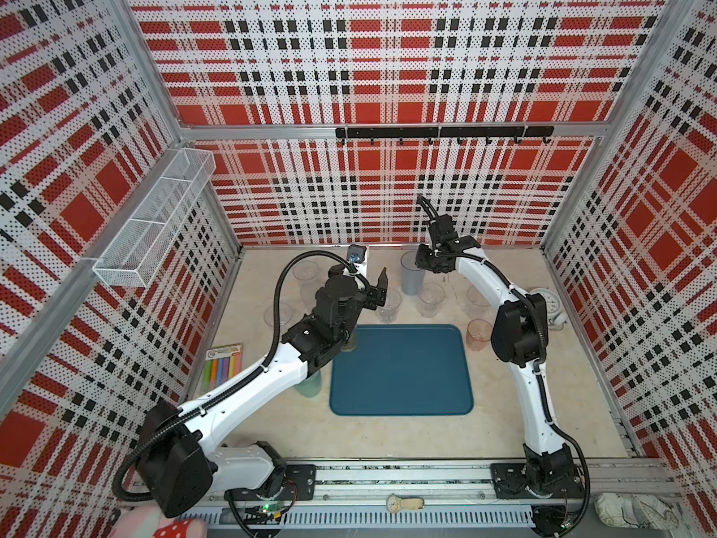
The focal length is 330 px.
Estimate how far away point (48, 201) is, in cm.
56.7
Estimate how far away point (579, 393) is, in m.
0.908
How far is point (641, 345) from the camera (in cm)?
83.6
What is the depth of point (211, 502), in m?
0.728
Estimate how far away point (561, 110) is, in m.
0.891
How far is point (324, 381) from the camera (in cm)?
90.0
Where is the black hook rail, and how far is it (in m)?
(516, 132), 0.903 m
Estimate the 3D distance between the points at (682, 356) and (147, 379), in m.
1.243
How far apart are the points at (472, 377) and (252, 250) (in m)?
0.900
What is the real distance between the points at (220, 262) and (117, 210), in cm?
47.6
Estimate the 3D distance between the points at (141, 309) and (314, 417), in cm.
49.8
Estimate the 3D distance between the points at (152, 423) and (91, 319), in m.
0.384
